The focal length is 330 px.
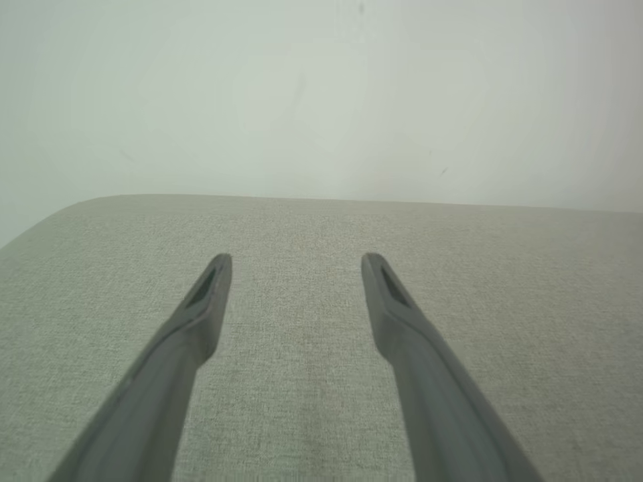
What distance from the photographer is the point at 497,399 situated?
0.660ft

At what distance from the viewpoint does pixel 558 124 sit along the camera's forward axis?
60.1 cm

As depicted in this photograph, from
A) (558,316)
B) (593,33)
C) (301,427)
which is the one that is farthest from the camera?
(593,33)

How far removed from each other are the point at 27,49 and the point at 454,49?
0.701 metres

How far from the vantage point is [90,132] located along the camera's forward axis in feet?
1.792

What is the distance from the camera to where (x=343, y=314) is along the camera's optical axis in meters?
0.249

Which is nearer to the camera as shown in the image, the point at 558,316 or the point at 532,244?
the point at 558,316

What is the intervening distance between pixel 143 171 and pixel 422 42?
1.750ft

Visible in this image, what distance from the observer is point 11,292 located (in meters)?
0.247

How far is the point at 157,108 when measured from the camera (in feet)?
1.771

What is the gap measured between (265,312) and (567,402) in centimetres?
20.6

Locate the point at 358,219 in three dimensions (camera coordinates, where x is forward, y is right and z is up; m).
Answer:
(0.396, 0.044, 0.026)

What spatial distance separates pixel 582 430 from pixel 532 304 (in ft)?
0.348

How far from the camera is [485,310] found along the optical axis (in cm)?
26.5

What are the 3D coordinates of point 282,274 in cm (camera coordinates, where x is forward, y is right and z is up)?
(28.4, -3.5, -3.0)

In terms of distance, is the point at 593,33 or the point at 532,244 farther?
the point at 593,33

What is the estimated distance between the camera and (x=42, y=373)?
185 millimetres

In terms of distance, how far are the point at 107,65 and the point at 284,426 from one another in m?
0.615

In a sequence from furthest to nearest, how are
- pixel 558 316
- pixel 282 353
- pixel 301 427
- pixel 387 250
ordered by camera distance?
pixel 387 250 → pixel 558 316 → pixel 282 353 → pixel 301 427

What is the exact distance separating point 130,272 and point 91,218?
0.162 meters

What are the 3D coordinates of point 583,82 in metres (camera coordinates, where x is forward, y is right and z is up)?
(0.570, 0.443, 0.270)

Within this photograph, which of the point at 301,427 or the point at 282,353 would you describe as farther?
the point at 282,353

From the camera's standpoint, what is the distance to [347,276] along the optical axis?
28.8cm
